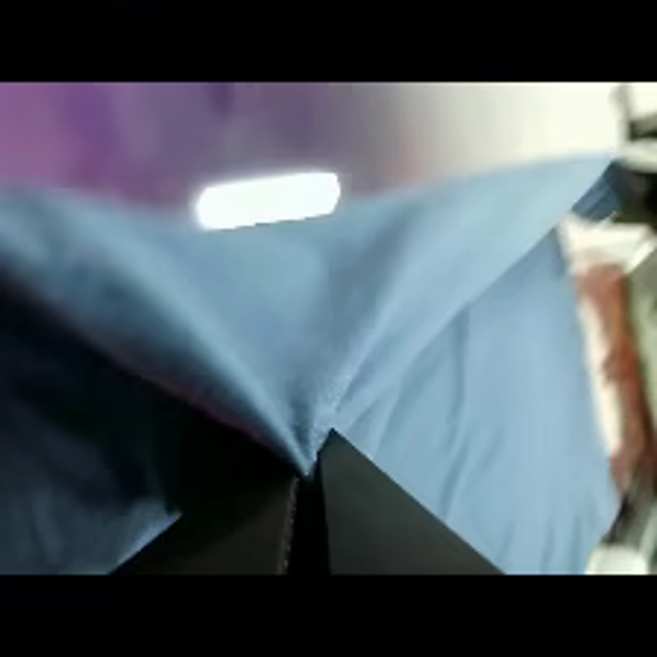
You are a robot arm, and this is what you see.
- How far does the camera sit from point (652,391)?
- 0.935 m
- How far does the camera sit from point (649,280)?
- 0.920 m
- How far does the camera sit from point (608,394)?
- 0.841 m
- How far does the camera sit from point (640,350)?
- 0.927 m
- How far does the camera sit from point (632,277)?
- 0.923 m
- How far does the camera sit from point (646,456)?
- 0.960 m
